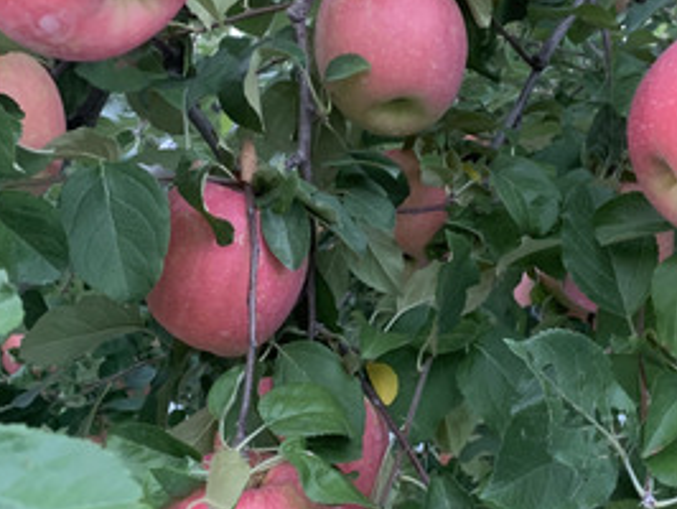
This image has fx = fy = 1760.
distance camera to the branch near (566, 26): 94.6 cm.
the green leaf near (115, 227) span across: 5.6 cm.
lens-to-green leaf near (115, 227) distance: 71.2 cm.
